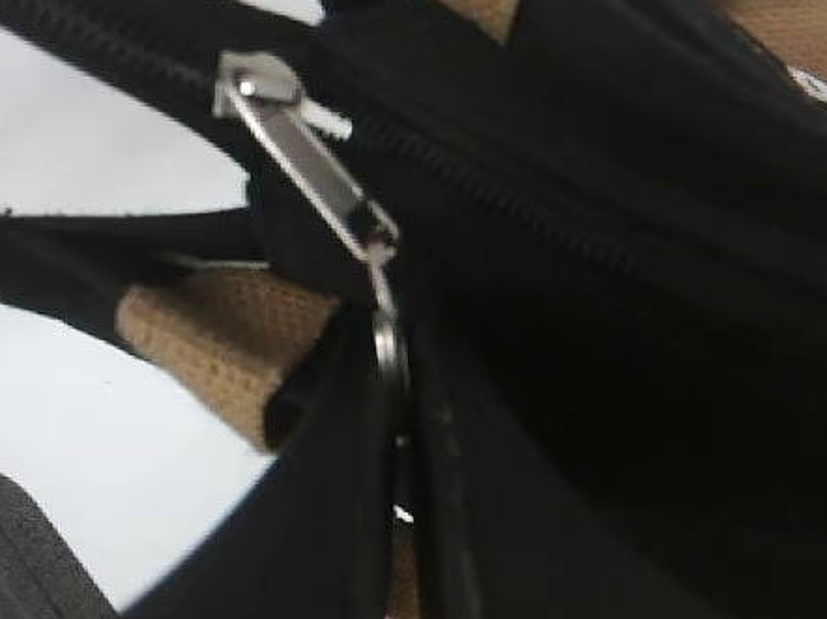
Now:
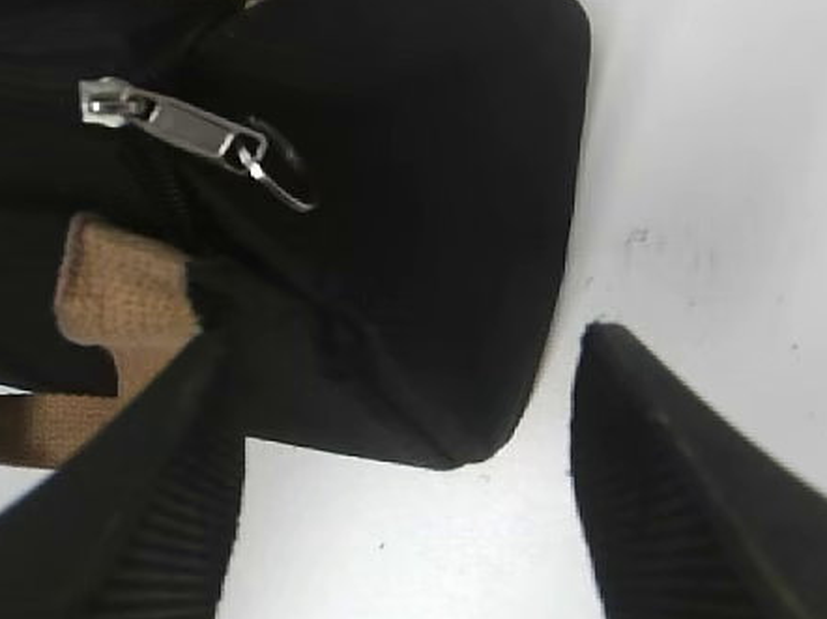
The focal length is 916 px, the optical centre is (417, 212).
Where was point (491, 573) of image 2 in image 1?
out of view
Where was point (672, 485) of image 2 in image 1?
on the gripper
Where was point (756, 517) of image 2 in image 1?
on the gripper
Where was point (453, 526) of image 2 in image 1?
out of view
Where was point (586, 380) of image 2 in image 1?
on the gripper
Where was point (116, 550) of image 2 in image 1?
on the gripper
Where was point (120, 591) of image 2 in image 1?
on the gripper
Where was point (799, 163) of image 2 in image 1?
out of view
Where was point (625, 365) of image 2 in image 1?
on the gripper
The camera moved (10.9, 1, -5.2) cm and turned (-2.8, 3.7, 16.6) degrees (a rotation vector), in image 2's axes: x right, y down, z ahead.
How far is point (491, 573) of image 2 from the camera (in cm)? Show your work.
Same point in image 1: out of view, so can't triangulate
Depth: about 32.9 cm
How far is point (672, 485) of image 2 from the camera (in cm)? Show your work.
Same point in image 1: it moves with the camera, so can't triangulate
Depth: about 8.5 cm
